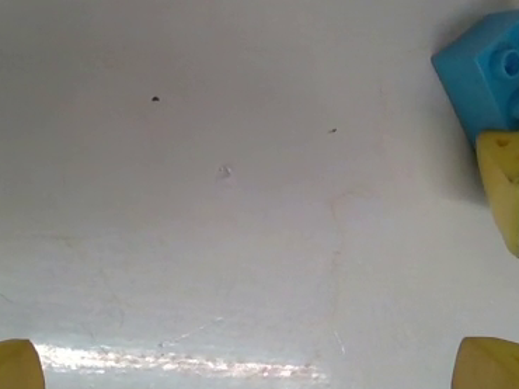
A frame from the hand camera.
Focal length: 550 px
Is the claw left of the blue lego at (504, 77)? yes
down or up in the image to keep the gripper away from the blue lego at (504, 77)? down
